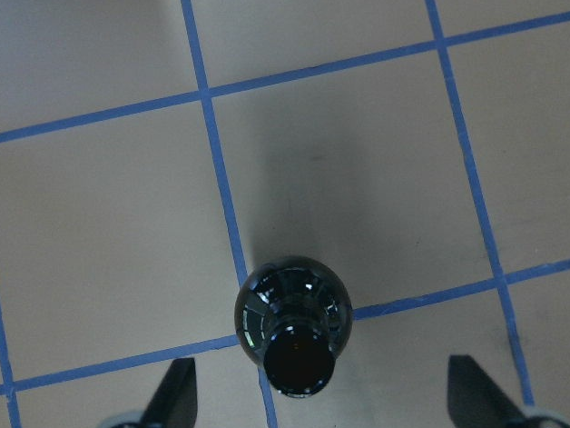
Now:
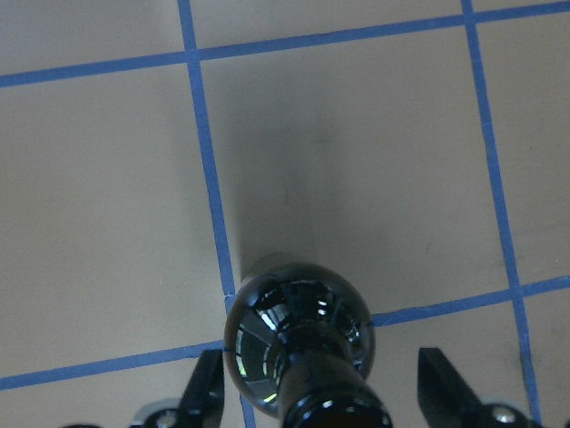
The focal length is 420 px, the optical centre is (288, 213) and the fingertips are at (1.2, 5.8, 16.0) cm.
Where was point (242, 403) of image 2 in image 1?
[262, 388]
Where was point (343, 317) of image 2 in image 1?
[325, 296]
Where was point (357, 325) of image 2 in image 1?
[336, 303]
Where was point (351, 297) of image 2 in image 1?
[334, 281]
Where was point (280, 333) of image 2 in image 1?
[271, 304]
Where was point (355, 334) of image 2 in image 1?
[334, 309]
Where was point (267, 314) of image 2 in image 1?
[264, 295]
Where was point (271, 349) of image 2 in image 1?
[265, 318]
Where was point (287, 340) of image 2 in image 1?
[277, 310]
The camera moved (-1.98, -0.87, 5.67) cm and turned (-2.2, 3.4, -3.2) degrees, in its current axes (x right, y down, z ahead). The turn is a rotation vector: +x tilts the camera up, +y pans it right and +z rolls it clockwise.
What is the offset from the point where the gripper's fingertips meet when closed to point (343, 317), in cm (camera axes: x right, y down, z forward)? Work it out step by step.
Match in image 1: (325, 296)
Lens distortion: small
Corrected for the turn = (325, 296) rotated by (2.2, -3.4, 3.2) degrees = (296, 280)
Parallax in x = 296 − 343 = -47 px
Pixels from centre = 296 − 288 = 8 px
Depth = (focal length × move right − pixels from centre × move ahead) / parallax = (420 × (-1.98) − 8 × 5.67) / (-47) = (-831.6 − 45.36) / (-47) = -876.96 / (-47) = 18.7 cm
Right of the camera = (x − centre x) × depth / focal length = (343 − 288) × 18.7 / 420 = 2.4 cm
Down from the camera = (y − centre y) × depth / focal length = (317 − 213) × 18.7 / 420 = 4.6 cm
Offset = (right, down, depth) − fingertips = (2.4, 4.6, 18.7) − (1.2, 5.8, 16.0) = (1.2, -1.2, 2.7) cm
Between the fingers? no
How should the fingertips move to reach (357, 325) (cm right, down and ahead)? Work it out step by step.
Match in image 1: (336, 303)
Lens distortion: small
Corrected for the turn = (336, 303) rotated by (2.2, -3.4, 3.2) degrees = (306, 288)
Parallax in x = 306 − 357 = -51 px
Pixels from centre = 306 − 288 = 18 px
Depth = (focal length × move right − pixels from centre × move ahead) / parallax = (420 × (-1.98) − 18 × 5.67) / (-51) = (-831.6 − 102.06) / (-51) = -933.66 / (-51) = 18.3 cm
Right of the camera = (x − centre x) × depth / focal length = (357 − 288) × 18.3 / 420 = 3.0 cm
Down from the camera = (y − centre y) × depth / focal length = (325 − 213) × 18.3 / 420 = 4.9 cm
Offset = (right, down, depth) − fingertips = (3.0, 4.9, 18.3) − (1.2, 5.8, 16.0) = (1.8, -0.9, 2.3) cm
Between the fingers? no
